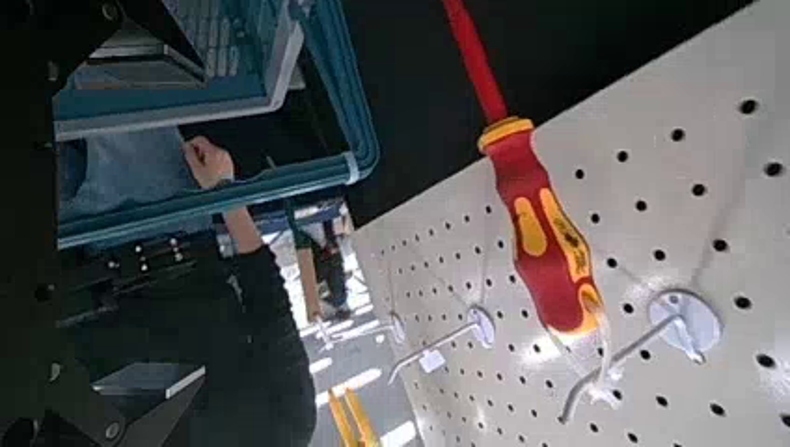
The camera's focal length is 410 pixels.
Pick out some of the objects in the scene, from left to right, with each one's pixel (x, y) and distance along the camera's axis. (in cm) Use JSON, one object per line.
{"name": "blue plastic crate", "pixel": [248, 49], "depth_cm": 35.1}
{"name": "blue plastic crate", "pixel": [367, 129], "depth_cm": 21.9}
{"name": "metal pegboard hook", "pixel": [479, 323], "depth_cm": 36.3}
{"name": "red and yellow screwdriver", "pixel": [552, 257], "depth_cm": 16.8}
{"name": "white pegboard", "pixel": [675, 174], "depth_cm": 20.4}
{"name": "metal pegboard hook", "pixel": [681, 319], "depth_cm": 21.4}

